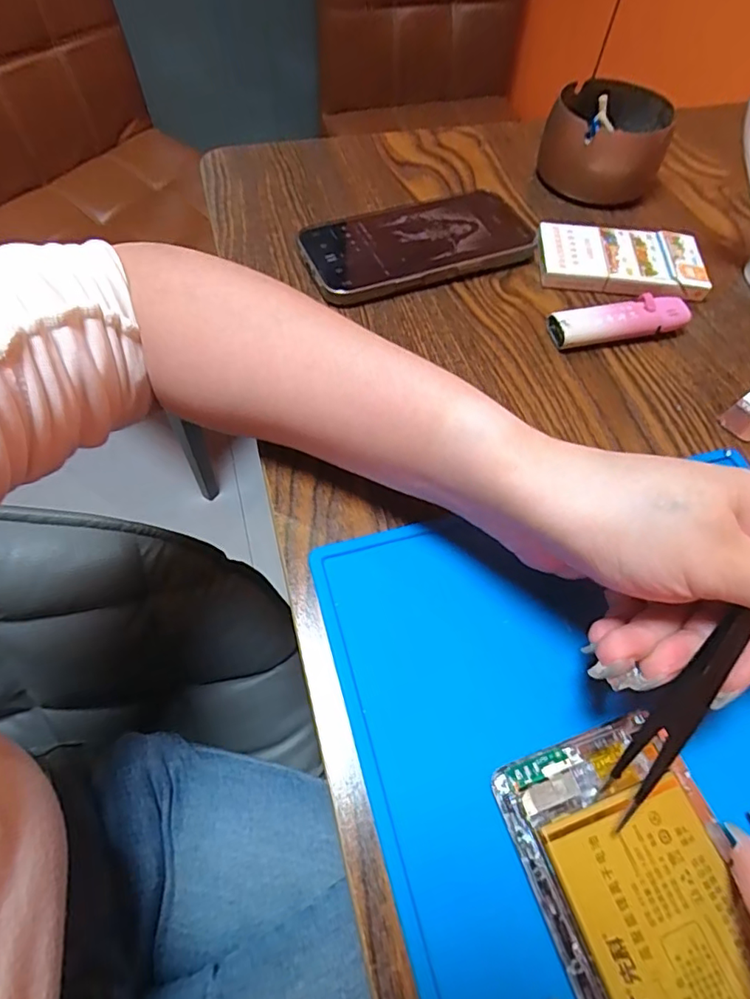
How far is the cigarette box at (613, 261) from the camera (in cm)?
35.9
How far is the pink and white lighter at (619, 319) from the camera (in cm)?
32.5
